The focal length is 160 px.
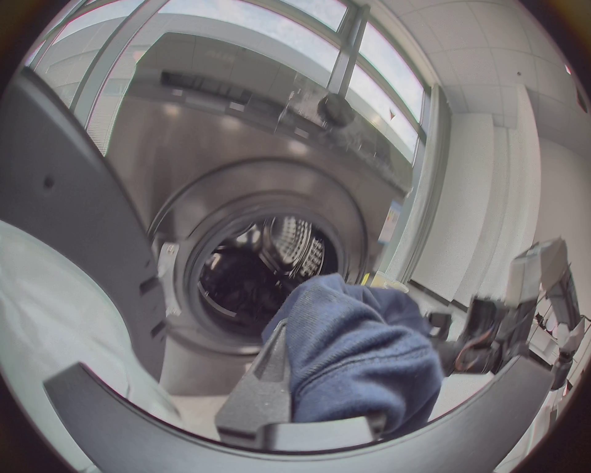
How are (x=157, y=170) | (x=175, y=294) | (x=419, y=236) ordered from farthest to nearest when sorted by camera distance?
(x=419, y=236), (x=175, y=294), (x=157, y=170)

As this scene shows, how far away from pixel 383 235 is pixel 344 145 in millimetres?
247

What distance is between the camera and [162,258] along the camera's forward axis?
0.601 ft

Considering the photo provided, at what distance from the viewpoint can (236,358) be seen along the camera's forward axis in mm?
309

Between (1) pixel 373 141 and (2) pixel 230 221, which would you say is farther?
(1) pixel 373 141

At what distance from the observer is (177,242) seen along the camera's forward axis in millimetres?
190

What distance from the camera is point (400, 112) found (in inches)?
49.64

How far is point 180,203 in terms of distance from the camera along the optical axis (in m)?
0.174

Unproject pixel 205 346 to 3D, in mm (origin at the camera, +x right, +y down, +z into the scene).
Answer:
(-189, 234, 266)

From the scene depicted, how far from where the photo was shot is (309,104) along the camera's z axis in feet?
0.619

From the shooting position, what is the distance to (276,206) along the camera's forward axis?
0.234 m

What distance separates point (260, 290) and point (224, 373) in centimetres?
24.9

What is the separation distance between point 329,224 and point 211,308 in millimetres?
294

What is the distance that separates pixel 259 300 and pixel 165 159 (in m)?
0.368

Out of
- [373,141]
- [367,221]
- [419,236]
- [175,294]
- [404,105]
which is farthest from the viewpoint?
[419,236]

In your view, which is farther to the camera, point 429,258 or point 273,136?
point 429,258

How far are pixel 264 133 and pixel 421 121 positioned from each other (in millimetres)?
2530

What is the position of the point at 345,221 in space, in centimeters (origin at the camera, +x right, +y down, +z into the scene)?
(10.0, -2.8, 30.7)

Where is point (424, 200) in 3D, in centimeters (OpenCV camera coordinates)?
(147.2, -40.8, 148.7)

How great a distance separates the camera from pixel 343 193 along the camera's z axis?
27.7cm

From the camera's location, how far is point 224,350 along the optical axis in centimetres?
28.9

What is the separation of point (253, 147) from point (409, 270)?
7.734 ft
